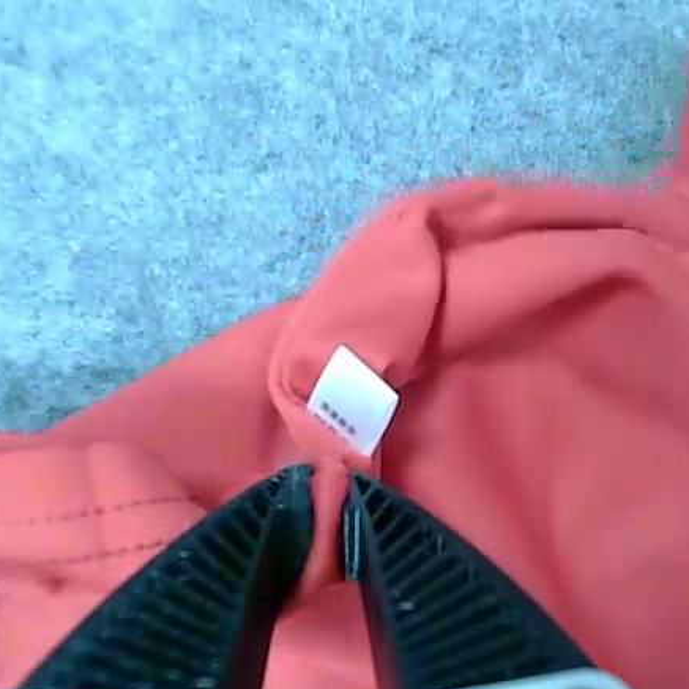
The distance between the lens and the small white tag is 13.6 cm.
